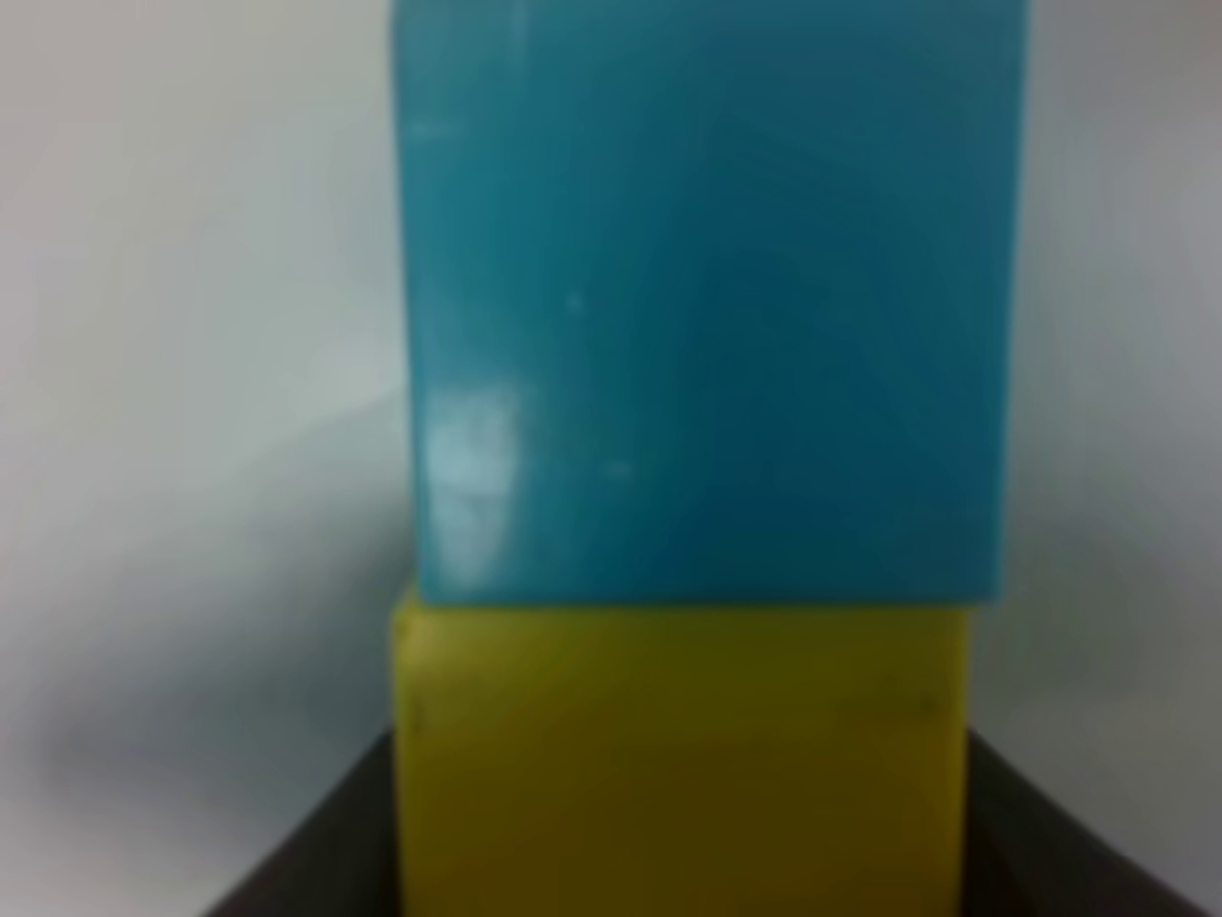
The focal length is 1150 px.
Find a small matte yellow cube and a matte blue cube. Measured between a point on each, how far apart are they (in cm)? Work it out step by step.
Small matte yellow cube: at (678, 763), depth ≈ 9.0 cm
Matte blue cube: at (705, 287), depth ≈ 8.2 cm
Difference across the image ≈ 3.6 cm
Depth difference = 9.0 - 8.2 = 0.8 cm
Total distance = √(difference across the image² + depth difference²) = √(3.6² + 0.8²) = 3.7 cm
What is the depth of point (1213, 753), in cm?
9.8
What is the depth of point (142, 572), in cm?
12.3
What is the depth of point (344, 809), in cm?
9.5
